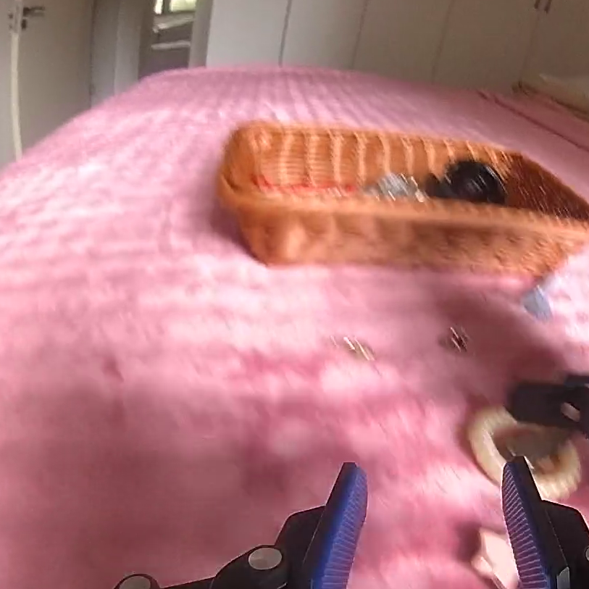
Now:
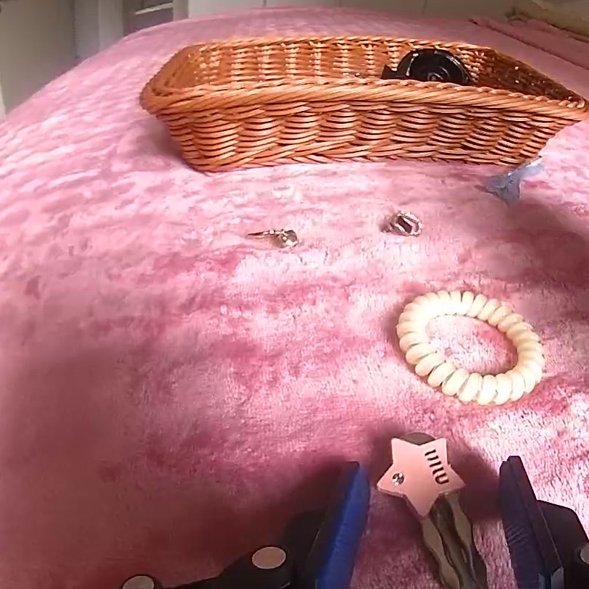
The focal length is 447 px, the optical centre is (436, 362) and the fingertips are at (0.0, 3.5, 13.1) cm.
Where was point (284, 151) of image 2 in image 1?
[342, 254]
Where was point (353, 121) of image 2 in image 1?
[408, 234]
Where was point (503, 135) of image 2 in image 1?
[534, 250]
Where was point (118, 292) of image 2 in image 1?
[211, 388]
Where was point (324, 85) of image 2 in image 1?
[383, 197]
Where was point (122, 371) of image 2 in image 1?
[233, 469]
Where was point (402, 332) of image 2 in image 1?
[472, 443]
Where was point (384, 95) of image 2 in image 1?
[441, 220]
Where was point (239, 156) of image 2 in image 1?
[302, 254]
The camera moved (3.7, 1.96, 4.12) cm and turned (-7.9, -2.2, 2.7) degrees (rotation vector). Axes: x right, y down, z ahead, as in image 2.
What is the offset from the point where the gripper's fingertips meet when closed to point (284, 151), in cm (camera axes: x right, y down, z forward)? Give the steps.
In image 1: (342, 254)
Lens distortion: too large to triangulate
Depth by eye: about 23.6 cm
Right of the camera: about -9.1 cm
Down from the camera: about -12.7 cm
From the fingertips = (right, down, depth) - fingertips = (-9.1, -12.7, 23.6) - (0.0, 3.5, 13.1) = (-9.1, -16.2, 10.5) cm
Between the fingers? no
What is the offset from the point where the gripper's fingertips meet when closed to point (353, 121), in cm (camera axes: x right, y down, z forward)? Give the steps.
In image 1: (408, 234)
Lens distortion: too large to triangulate
Depth by eye: about 22.9 cm
Right of the camera: about -4.8 cm
Down from the camera: about -14.0 cm
From the fingertips = (right, down, depth) - fingertips = (-4.8, -14.0, 22.9) - (0.0, 3.5, 13.1) = (-4.8, -17.5, 9.8) cm
Between the fingers? no
